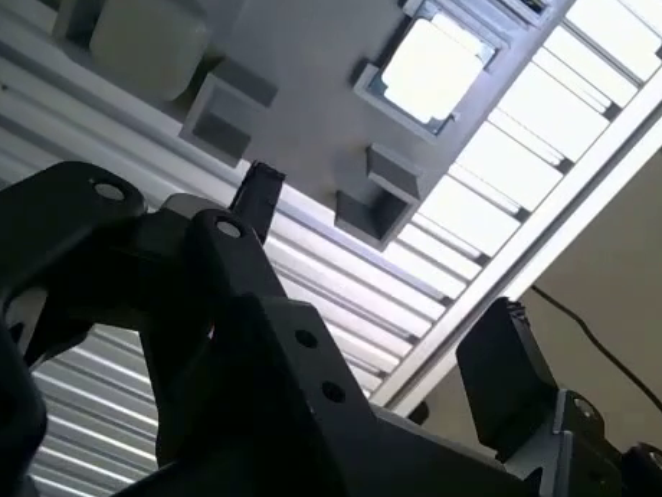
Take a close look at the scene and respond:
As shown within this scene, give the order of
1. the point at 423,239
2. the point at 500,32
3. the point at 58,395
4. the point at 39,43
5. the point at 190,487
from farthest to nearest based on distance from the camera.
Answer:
the point at 58,395, the point at 423,239, the point at 39,43, the point at 500,32, the point at 190,487

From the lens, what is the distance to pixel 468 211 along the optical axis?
0.358 m

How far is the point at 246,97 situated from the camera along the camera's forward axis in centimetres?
28.3

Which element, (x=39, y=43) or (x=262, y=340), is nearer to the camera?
(x=262, y=340)

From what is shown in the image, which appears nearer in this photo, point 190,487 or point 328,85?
point 190,487

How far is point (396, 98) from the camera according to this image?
30.6cm

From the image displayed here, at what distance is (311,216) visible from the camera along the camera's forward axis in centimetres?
36.4

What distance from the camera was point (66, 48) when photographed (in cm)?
27.9

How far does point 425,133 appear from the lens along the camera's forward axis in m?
0.316

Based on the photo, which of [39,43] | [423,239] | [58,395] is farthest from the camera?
[58,395]

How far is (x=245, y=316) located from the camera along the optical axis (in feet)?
0.281

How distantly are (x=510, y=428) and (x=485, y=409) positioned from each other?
0.010 meters

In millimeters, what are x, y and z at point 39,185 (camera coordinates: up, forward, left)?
(10, 93, 46)

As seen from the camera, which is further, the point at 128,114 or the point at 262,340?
the point at 128,114

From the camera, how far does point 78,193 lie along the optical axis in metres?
0.096

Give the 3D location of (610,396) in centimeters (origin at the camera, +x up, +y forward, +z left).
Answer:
(-40.3, 148.0, -76.1)

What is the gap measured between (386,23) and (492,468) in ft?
0.860

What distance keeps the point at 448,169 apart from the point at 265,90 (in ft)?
0.378

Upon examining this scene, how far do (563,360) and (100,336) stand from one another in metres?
1.307

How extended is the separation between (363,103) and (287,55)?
0.158ft

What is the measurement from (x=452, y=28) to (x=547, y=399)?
226 mm

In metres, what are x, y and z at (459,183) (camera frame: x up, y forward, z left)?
(0.040, 0.350, -0.080)

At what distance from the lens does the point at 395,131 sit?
12.89 inches
